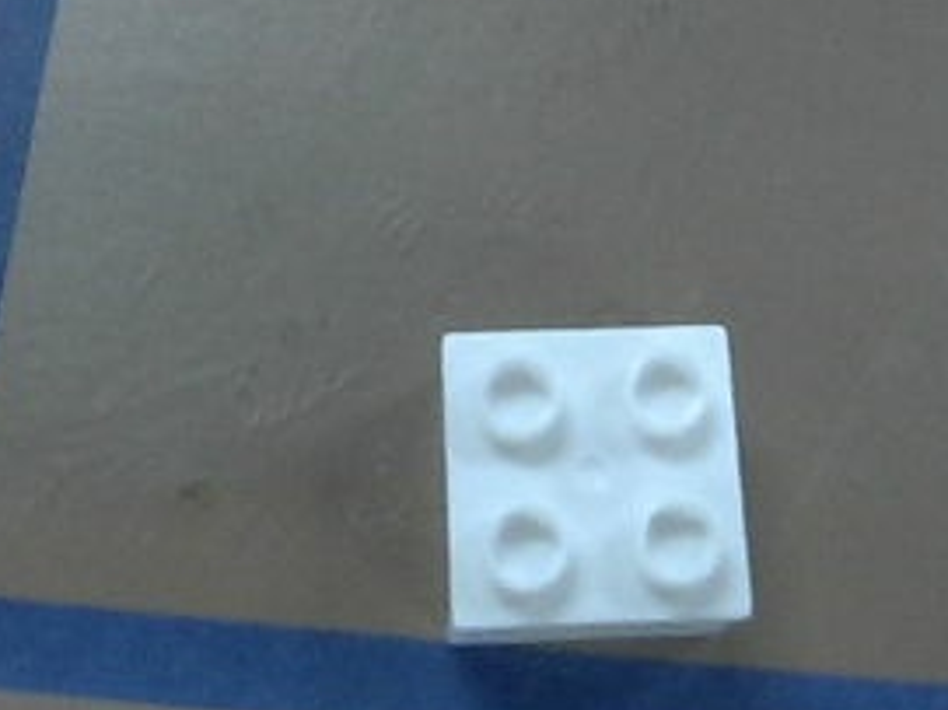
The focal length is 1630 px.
The estimated width of the white block is three centimetres.
